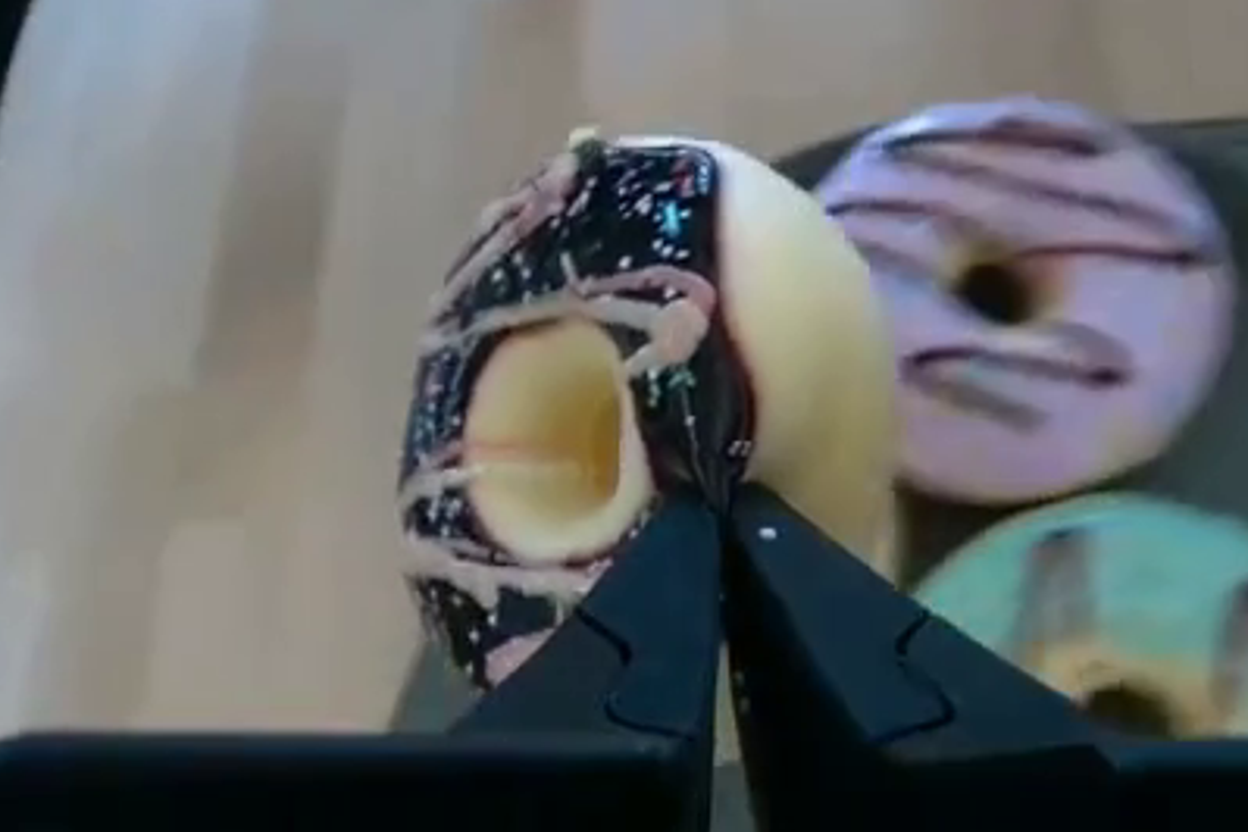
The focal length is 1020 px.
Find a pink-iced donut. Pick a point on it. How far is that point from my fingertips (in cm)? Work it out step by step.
Where the fingertips would meet: pixel (721, 541), depth: about 11.0 cm
Pink-iced donut: pixel (1033, 229), depth: about 19.4 cm
Ahead = object depth - fingertip depth = 19.4 - 11.0 = 8.4 cm
Right of the fingertips: about 6.8 cm
Down from the fingertips: about -4.5 cm
Distance = sqrt(ahead^2 + right^2 + down^2) = sqrt(8.4^2 + 6.8^2 + (-4.5)^2) = 11.7 cm
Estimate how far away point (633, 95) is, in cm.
30.3
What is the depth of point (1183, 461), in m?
0.200
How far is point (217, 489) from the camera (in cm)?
30.9
